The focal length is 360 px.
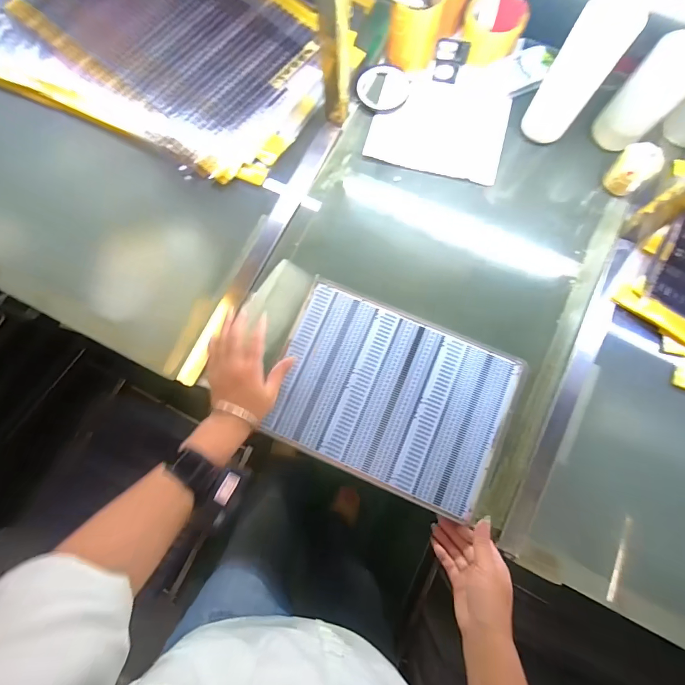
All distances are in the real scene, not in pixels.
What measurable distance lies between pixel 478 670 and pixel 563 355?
1.314ft

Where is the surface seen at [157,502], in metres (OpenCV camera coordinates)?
(-0.195, 0.169, 0.379)

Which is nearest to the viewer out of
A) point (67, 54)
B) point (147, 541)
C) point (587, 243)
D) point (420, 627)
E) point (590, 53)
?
point (147, 541)

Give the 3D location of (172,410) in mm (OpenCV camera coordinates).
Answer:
(-504, 201, 1066)

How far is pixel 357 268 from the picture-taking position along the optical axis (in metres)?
0.578

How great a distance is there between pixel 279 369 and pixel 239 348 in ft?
0.199

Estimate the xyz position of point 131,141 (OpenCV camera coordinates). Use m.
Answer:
(-0.359, -0.343, 0.611)

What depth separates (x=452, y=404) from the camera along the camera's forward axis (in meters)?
0.511

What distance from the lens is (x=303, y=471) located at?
1.074m

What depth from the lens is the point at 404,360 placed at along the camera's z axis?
525mm

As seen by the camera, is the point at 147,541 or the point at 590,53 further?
the point at 590,53

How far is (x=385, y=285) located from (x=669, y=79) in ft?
1.489

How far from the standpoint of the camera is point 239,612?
497 mm

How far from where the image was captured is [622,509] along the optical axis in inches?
46.48

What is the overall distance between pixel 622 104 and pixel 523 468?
0.539m

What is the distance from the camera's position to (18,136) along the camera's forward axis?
2.088 ft

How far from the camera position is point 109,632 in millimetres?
263

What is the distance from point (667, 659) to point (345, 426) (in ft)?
3.695

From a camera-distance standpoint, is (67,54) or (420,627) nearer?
(67,54)

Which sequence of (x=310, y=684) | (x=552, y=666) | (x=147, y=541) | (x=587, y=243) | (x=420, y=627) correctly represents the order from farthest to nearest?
(x=552, y=666) > (x=420, y=627) > (x=587, y=243) > (x=147, y=541) > (x=310, y=684)

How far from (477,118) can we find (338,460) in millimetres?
595

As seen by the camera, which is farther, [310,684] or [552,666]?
[552,666]

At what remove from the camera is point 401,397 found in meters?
0.514
